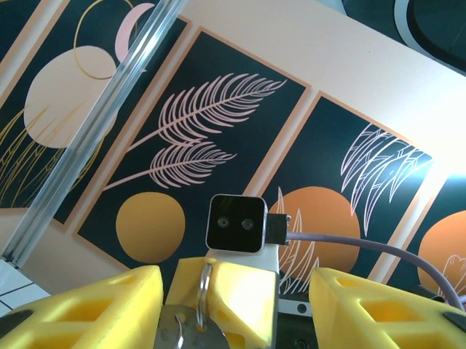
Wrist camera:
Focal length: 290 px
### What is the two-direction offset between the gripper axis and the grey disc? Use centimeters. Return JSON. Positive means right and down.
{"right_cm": -0.9, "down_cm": 3.8}

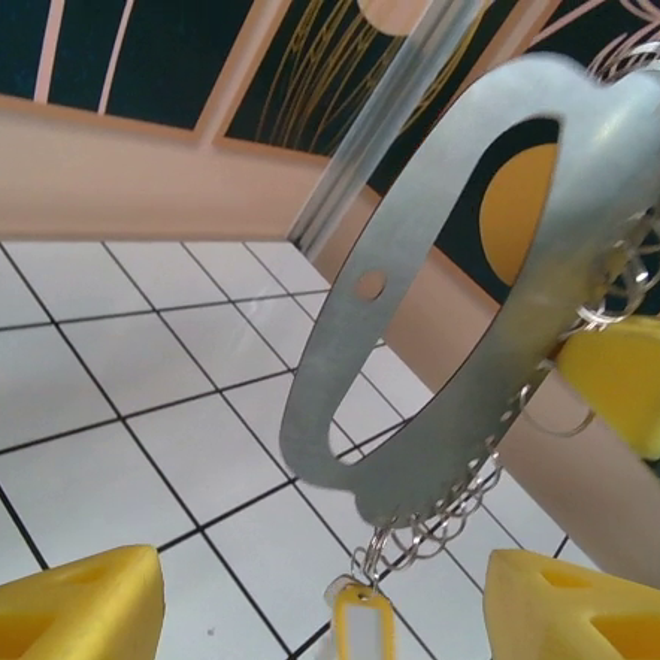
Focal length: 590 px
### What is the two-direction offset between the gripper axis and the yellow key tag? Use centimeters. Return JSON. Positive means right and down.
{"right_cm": 3.1, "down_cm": 27.1}

